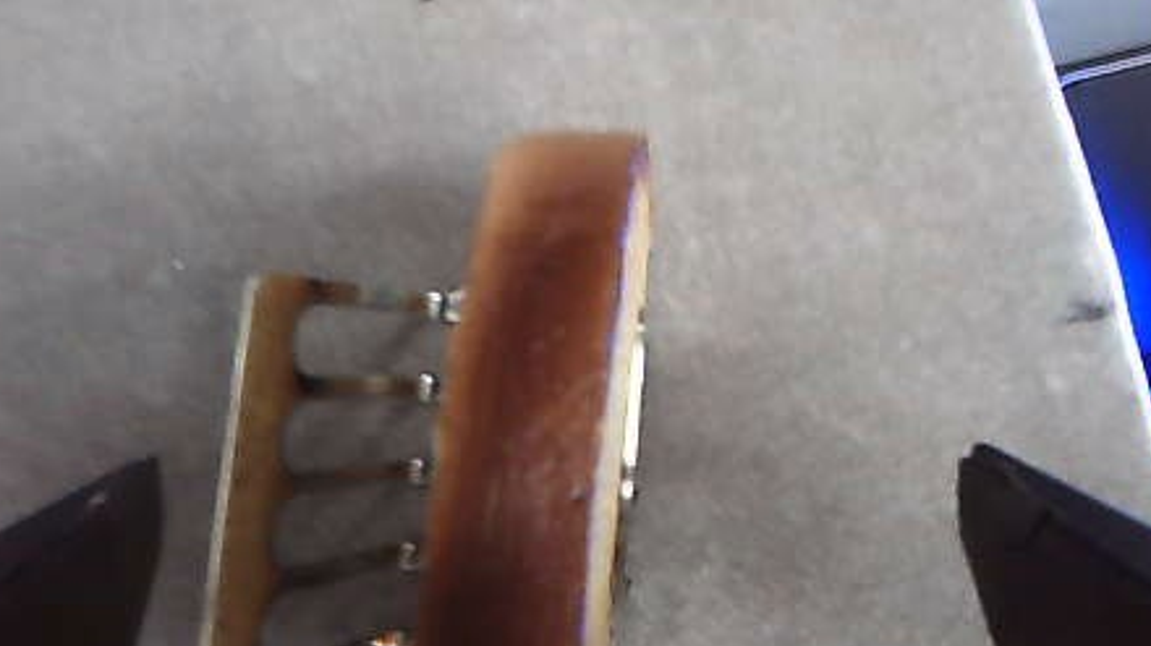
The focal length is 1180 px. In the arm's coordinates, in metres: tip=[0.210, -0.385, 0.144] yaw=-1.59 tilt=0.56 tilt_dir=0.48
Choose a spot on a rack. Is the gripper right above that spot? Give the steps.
Rack: pixel (270, 485)
Where the gripper would land: (741, 445)
Error right in the picture ≈ -0.082 m
Error up in the picture ≈ -0.005 m
Picture right, in the arm's axes = (cos(yaw), sin(yaw)) = (cos(-1.59), sin(-1.59)) = (-0.019, -1.000)
Picture up, in the arm's axes = (-sin(yaw), cos(yaw)) = (1.000, -0.019)
Move = error right × picture right + error up × picture up = -0.082 × (-0.019, -1.000) + (-0.005) × (1.000, -0.019) = (-0.003, 0.082) m
Target = tip + move = (0.210, -0.385) + (-0.003, 0.082) = (0.207, -0.303) m
Length of the move = √((-0.003)² + 0.082²) = 0.082 m
Lined up (within 0.02 m)? 0.082 ≥ 0.02, so no
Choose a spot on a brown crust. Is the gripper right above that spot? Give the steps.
Brown crust: pixel (545, 275)
Where the gripper would land: (741, 445)
Error right in the picture ≈ 0.000 m
Error up in the picture ≈ 0.024 m
Picture right, in the arm's axes = (cos(yaw), sin(yaw)) = (cos(-1.59), sin(-1.59)) = (-0.019, -1.000)
Picture up, in the arm's axes = (-sin(yaw), cos(yaw)) = (1.000, -0.019)
Move = error right × picture right + error up × picture up = 0.000 × (-0.019, -1.000) + 0.024 × (1.000, -0.019) = (0.024, 0.000) m
Target = tip + move = (0.210, -0.385) + (0.024, 0.000) = (0.234, -0.385) m
Length of the move = √(0.024² + 0.000²) = 0.024 m
Lined up (within 0.02 m)? 0.024 ≥ 0.02, so no
